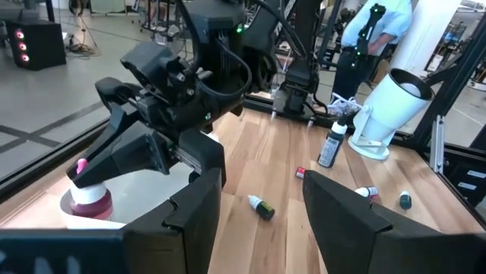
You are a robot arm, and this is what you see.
1. Work out how far left or right the pink cap at (x=81, y=162) is from the claw.
0.158 metres to the left.
2. How much more must the gripper move forward for its fingers to be level with the pink cap at (x=81, y=162)?
Approx. 0.103 metres.
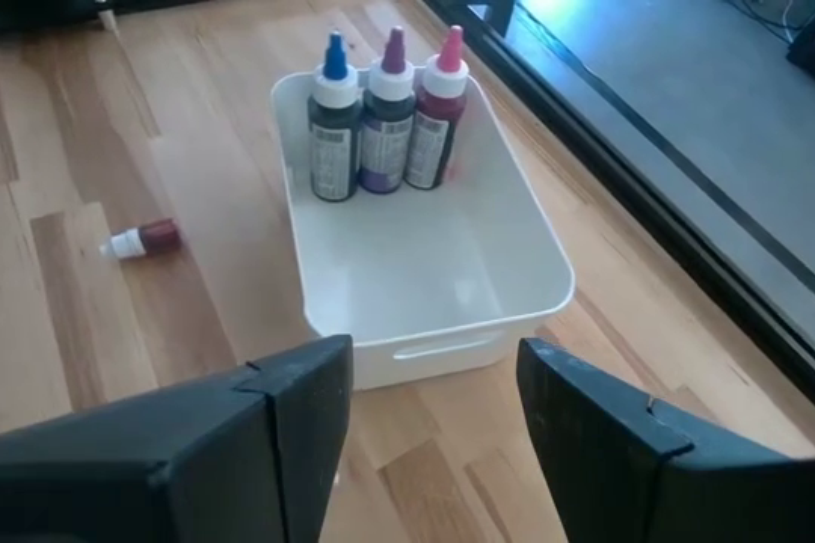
3. Work out how far left or right the purple-capped bottle at (x=388, y=95) is from the claw.
0.016 metres to the left.
4. How much more must the gripper move forward for its fingers to be level with the purple-capped bottle at (x=388, y=95)?
Approx. 0.225 metres.
